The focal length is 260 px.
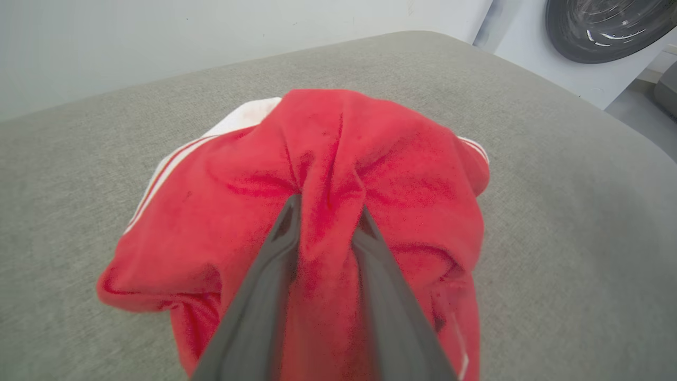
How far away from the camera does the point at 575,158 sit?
0.850ft

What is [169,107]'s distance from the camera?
231 mm

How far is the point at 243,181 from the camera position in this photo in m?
0.109

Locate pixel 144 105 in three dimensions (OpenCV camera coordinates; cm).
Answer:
(-18.0, -7.9, 23.3)

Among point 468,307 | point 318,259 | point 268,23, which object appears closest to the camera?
point 318,259

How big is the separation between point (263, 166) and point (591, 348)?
0.213 metres

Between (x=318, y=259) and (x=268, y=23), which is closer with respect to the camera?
(x=318, y=259)

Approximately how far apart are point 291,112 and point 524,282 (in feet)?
0.572

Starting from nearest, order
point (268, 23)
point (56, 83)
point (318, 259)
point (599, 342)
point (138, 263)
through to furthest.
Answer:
1. point (318, 259)
2. point (138, 263)
3. point (599, 342)
4. point (56, 83)
5. point (268, 23)

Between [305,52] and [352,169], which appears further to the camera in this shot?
[305,52]

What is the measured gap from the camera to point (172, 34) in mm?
378

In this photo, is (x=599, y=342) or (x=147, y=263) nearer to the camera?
(x=147, y=263)

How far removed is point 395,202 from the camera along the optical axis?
0.352 ft

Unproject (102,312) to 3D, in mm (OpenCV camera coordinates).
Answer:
(-111, 58, 118)

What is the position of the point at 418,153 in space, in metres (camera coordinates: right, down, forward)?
(0.034, -0.016, 0.112)

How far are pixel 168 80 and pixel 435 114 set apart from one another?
0.952 ft

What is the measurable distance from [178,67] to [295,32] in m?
0.229

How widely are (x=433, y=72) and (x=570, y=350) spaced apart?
31.8 cm

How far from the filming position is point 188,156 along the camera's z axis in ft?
0.417

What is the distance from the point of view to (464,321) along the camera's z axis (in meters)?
0.124

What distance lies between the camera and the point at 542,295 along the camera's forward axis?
16.0 centimetres

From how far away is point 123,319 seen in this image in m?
0.117
